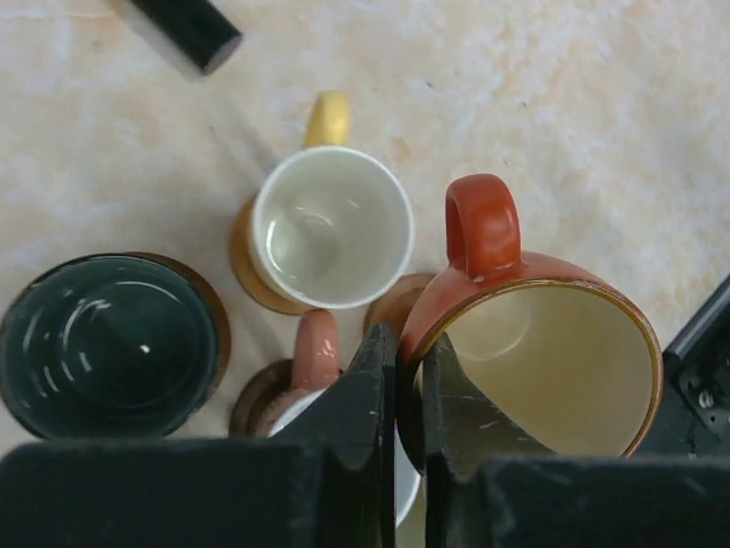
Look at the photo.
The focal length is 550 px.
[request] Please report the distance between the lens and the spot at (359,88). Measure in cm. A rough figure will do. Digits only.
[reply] 40
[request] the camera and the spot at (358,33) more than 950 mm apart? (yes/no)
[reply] No
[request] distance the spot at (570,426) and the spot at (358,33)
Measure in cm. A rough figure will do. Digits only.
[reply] 34
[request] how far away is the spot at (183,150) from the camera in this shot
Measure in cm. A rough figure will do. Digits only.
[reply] 36
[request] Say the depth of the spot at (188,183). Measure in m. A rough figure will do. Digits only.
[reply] 0.36
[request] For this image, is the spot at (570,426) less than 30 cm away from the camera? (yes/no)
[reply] Yes
